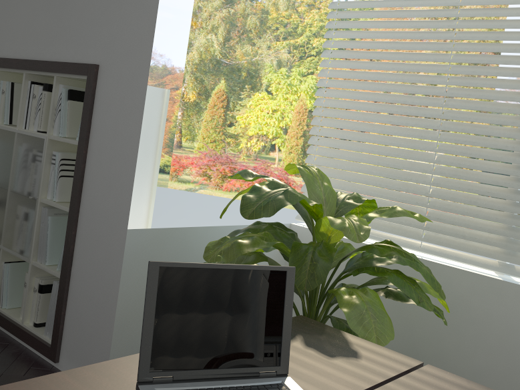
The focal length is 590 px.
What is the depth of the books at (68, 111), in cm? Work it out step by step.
Opposite edges: (72, 87), (64, 137)
Actual size ≈ 27.9 cm
Size in pixels = sqrt((72 - 64)^2 + (137 - 87)^2) = 51 px
Distance from the camera = focal length * actual size / size in pixels = 590 * 27.9 / 51 = 322.8 cm
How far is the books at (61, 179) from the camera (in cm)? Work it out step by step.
Opposite edges: (64, 152), (58, 202)
Actual size ≈ 27.5 cm
Size in pixels = sqrt((64 - 58)^2 + (202 - 152)^2) = 50 px
Distance from the camera = focal length * actual size / size in pixels = 590 * 27.5 / 50 = 324.5 cm
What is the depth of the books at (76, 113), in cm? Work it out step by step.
Opposite edges: (76, 89), (70, 138)
Actual size ≈ 26.3 cm
Size in pixels = sqrt((76 - 70)^2 + (138 - 89)^2) = 49 px
Distance from the camera = focal length * actual size / size in pixels = 590 * 26.3 / 49 = 316.7 cm
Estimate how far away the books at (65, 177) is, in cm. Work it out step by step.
Opposite edges: (64, 152), (64, 202)
Actual size ≈ 27.1 cm
Size in pixels = 202 - 152 = 50 px
Distance from the camera = focal length * actual size / size in pixels = 590 * 27.1 / 50 = 319.8 cm
